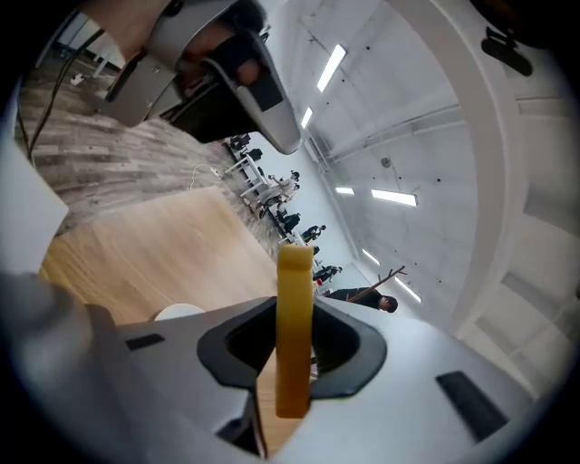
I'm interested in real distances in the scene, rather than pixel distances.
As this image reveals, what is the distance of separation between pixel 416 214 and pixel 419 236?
70.9 cm

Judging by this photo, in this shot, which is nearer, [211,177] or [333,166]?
[211,177]

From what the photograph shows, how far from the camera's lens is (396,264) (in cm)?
504.9

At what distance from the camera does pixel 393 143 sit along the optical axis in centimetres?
230.2

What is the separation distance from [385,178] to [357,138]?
52.84 inches

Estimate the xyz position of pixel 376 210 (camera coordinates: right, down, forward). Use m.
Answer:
(3.117, -0.757, 4.623)

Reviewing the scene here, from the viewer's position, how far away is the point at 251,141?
5120 millimetres

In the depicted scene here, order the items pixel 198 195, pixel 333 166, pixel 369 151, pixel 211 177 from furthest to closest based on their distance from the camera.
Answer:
pixel 333 166
pixel 369 151
pixel 211 177
pixel 198 195

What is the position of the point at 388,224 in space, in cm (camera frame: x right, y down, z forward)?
(340.1, -23.9, 431.4)

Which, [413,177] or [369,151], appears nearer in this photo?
[413,177]

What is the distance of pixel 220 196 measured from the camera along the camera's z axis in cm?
68.7

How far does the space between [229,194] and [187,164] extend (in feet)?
4.13

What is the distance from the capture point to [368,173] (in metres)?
3.87

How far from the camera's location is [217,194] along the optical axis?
664mm

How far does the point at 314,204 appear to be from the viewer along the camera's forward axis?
20.358ft

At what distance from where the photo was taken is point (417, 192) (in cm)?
245.9

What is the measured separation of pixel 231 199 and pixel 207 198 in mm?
2736
